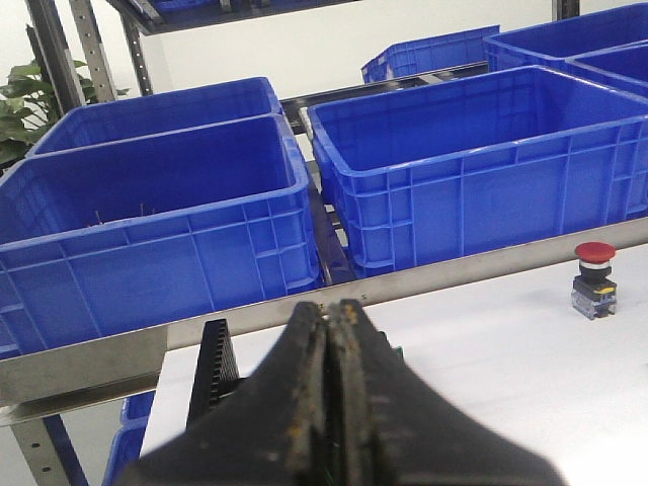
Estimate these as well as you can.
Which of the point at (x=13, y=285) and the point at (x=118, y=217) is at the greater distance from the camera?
the point at (x=118, y=217)
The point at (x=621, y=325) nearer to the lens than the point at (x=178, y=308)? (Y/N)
Y
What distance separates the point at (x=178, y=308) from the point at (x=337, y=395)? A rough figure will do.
55 centimetres
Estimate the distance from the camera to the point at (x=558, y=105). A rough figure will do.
84 centimetres
